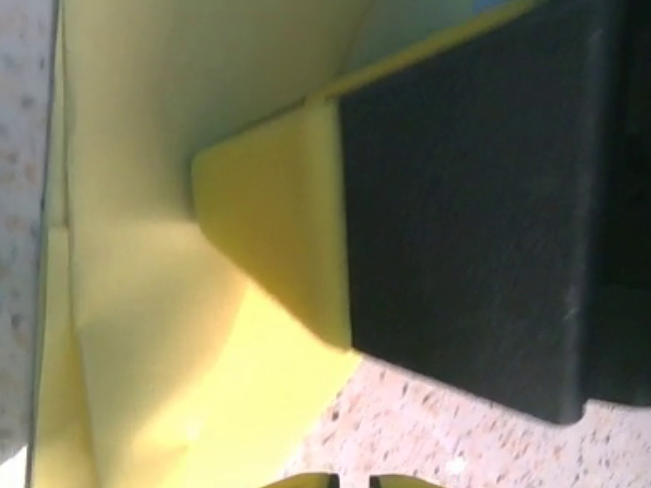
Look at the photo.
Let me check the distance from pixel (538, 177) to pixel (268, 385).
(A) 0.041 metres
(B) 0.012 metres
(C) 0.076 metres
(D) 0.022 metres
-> C
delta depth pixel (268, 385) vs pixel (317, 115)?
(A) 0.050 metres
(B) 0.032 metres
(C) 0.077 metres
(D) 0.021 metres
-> A
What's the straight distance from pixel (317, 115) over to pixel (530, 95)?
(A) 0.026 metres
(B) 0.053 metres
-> A
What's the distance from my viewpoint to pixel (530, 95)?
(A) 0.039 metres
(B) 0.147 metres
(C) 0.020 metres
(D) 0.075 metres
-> D
